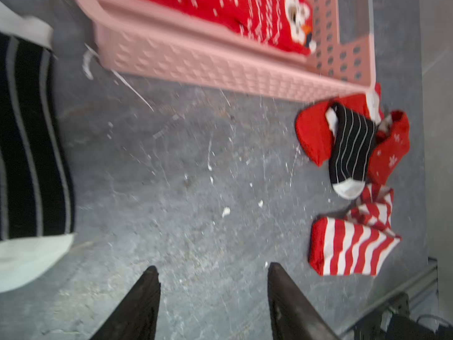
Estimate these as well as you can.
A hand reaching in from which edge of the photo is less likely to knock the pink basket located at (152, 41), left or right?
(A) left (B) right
(B)
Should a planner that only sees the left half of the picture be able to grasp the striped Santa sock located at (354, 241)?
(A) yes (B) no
(B)
